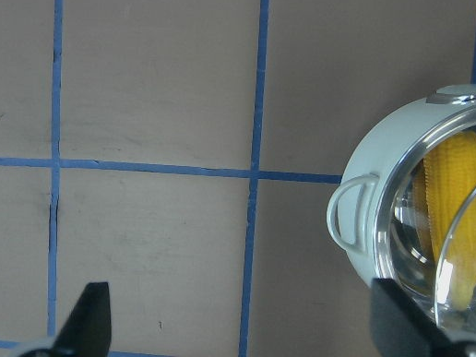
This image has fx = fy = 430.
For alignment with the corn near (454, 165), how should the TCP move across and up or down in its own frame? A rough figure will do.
The planar move that aligns the end effector with the corn near (454, 165) is 0.22 m right and 0.01 m up.
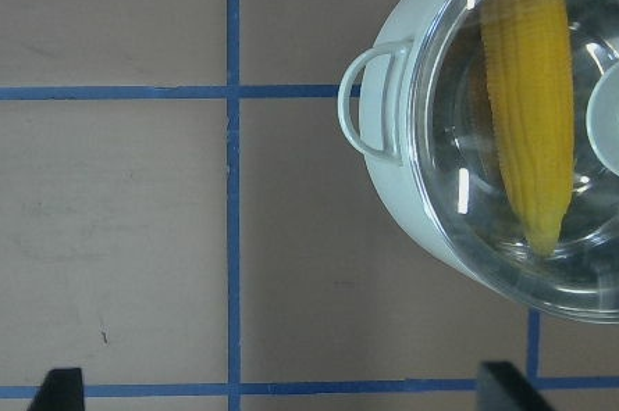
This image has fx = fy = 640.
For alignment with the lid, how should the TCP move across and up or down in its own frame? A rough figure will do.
The planar move that aligns the end effector with the lid is 0.18 m right and 0.06 m up.
